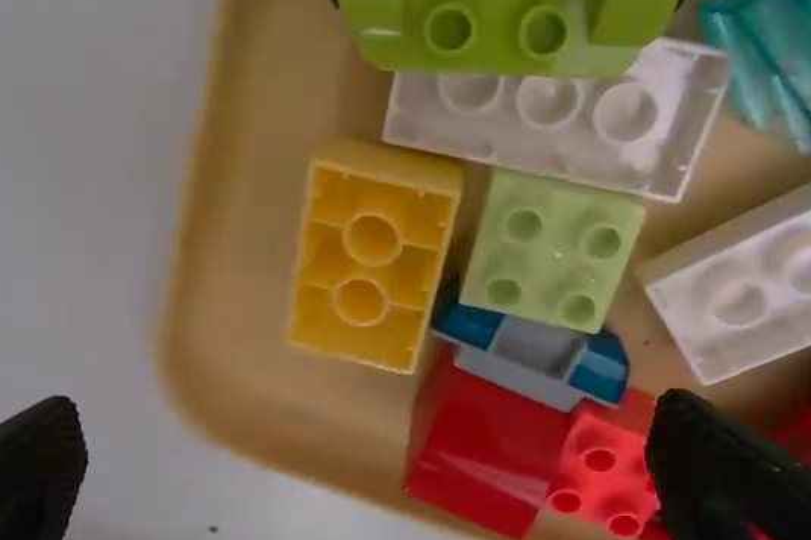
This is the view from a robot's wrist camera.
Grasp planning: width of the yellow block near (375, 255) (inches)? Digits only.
1.3
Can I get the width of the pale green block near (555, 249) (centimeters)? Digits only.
3.5
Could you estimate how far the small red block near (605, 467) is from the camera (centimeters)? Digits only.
15.5
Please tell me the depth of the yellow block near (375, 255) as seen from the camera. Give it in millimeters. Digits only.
139
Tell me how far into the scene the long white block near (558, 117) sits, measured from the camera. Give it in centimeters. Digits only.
13.0
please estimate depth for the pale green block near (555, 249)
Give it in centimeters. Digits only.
13.6
